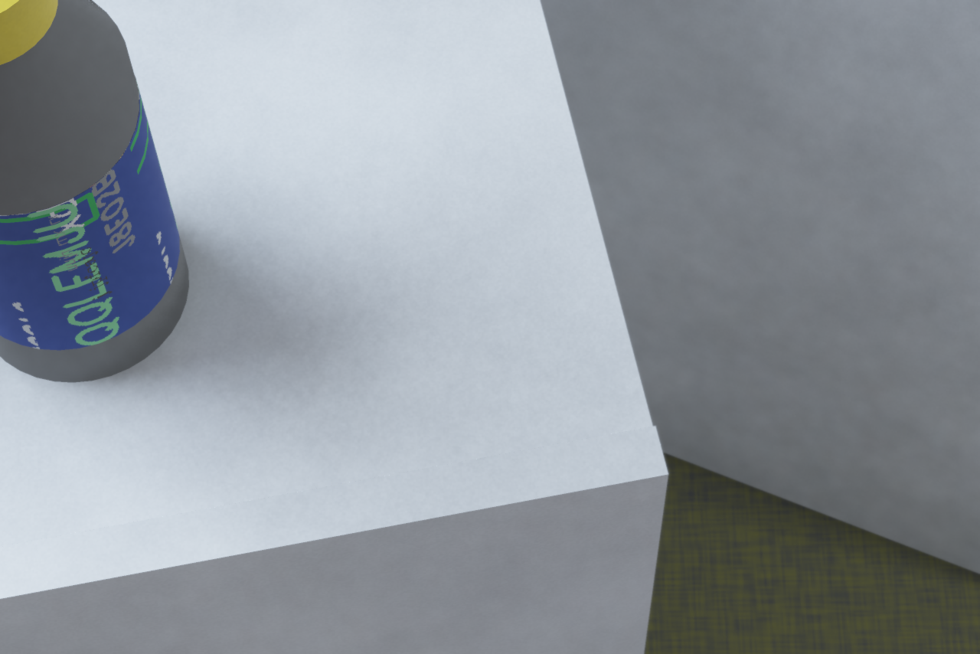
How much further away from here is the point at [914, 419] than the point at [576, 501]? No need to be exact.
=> 53 centimeters more distance.
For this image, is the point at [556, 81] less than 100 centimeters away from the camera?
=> yes
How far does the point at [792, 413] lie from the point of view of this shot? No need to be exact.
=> Estimated at 102 centimeters.
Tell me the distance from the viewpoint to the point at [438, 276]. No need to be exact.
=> Approximately 47 centimeters.
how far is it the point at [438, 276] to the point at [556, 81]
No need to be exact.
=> That's roughly 6 centimeters.
